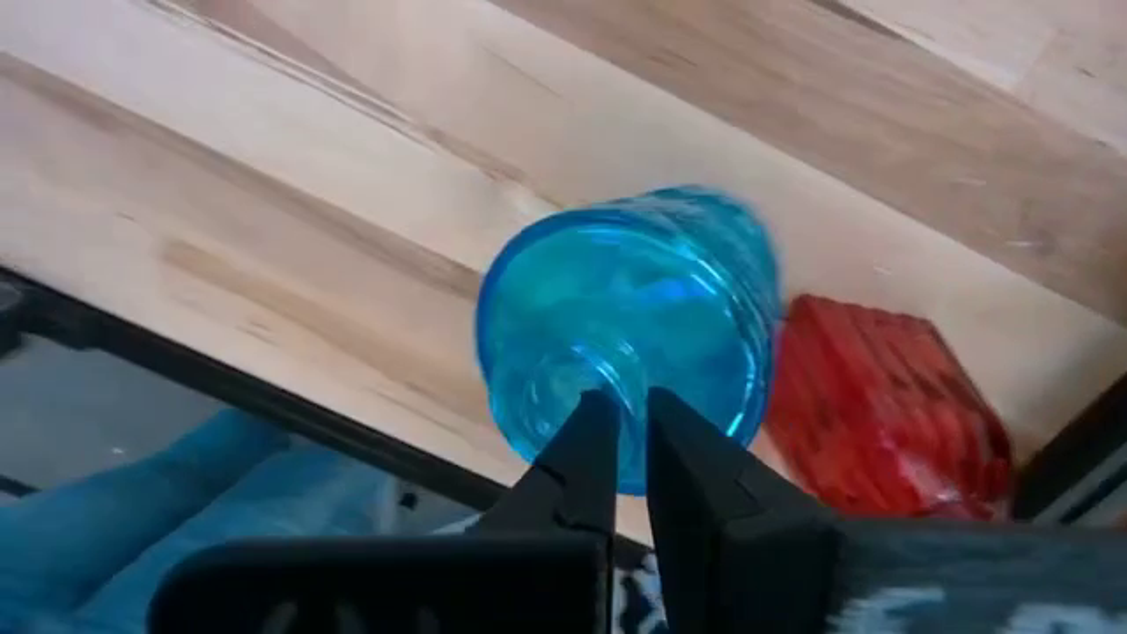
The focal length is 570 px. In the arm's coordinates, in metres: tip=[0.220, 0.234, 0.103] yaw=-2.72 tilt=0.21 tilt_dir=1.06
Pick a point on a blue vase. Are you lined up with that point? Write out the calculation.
Blue vase: pixel (634, 344)
Spot straight below the gripper: (657, 228)
Gap right in the picture ≈ 0.000 m
Gap up in the picture ≈ 0.010 m (measured in the arm's xy plane; from this camera angle, the point appears below the landing spot)
Picture right, in the arm's axes = (cos(yaw), sin(yaw)) = (cos(-2.72), sin(-2.72)) = (-0.912, -0.409)
Picture up, in the arm's axes = (-sin(yaw), cos(yaw)) = (0.409, -0.912)
Move = gap right · picture right + gap up · picture up = 0.000 · (-0.912, -0.409) + 0.010 · (0.409, -0.912) = (0.004, -0.009) m
Goal = tip + move = (0.220, 0.234) + (0.004, -0.009) = (0.224, 0.225) m
Length of the move = √(0.004² + (-0.009)²) = 0.010 m
Lined up (within 0.02 m)? 0.010 < 0.02, so yes
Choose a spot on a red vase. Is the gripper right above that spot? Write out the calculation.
Red vase: pixel (881, 414)
Spot straight below the gripper: (657, 228)
Gap right in the picture ≈ 0.069 m
Gap up in the picture ≈ -0.033 m
Picture right, in the arm's axes = (cos(yaw), sin(yaw)) = (cos(-2.72), sin(-2.72)) = (-0.912, -0.409)
Picture up, in the arm's axes = (-sin(yaw), cos(yaw)) = (0.409, -0.912)
Move = gap right · picture right + gap up · picture up = 0.069 · (-0.912, -0.409) + (-0.033) · (0.409, -0.912) = (-0.076, 0.002) m
Goal = tip + move = (0.220, 0.234) + (-0.076, 0.002) = (0.144, 0.236) m
Length of the move = √((-0.076)² + 0.002²) = 0.076 m
Lined up (within 0.02 m)? 0.076 ≥ 0.02, so no
